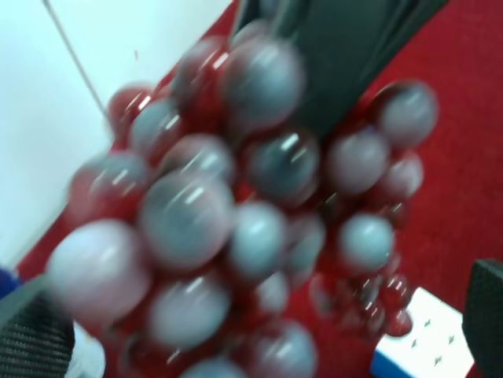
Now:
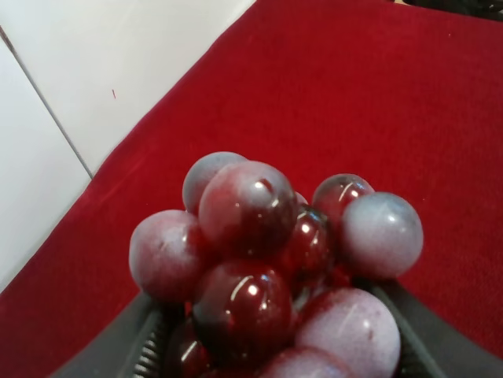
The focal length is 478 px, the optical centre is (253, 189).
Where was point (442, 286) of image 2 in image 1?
[448, 220]
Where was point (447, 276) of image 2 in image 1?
[452, 211]
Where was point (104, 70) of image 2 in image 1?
[128, 33]
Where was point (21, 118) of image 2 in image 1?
[55, 76]
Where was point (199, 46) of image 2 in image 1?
[212, 13]
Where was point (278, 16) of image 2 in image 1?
out of view
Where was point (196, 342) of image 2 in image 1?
on the gripper
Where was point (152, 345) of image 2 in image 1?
on the gripper
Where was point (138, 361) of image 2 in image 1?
on the gripper
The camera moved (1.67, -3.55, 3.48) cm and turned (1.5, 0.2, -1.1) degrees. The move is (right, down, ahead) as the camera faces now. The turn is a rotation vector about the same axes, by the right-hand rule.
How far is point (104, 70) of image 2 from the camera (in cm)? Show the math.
Same point in image 1: (128, 33)
Lens distortion: small
Without the rotation = (128, 33) rotated by (-1.5, -0.2, 1.1) degrees = (130, 44)
Parallax in x = 130 - 104 = 26 px
Pixels from centre = 130 - 253 = -123 px
Depth = (focal length * move right - pixels from centre * move ahead) / parallax = (478 * 1.67 - (-123) * 3.48) / 26 = (798.26 - (-428.04)) / 26 = 1226.3 / 26 = 47.2 cm
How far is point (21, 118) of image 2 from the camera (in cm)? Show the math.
Same point in image 1: (55, 76)
Lens distortion: small
Without the rotation = (55, 76) rotated by (-1.5, -0.2, 1.1) degrees = (56, 85)
Parallax in x = 56 - 21 = 35 px
Pixels from centre = 56 - 253 = -197 px
Depth = (focal length * move right - pixels from centre * move ahead) / parallax = (478 * 1.67 - (-197) * 3.48) / 35 = (798.26 - (-685.56)) / 35 = 1483.82 / 35 = 42.4 cm
